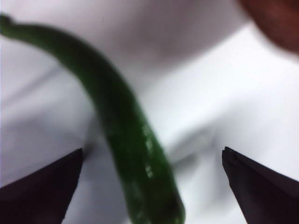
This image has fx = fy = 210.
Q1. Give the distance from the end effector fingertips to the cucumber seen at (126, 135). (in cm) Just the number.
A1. 2.3

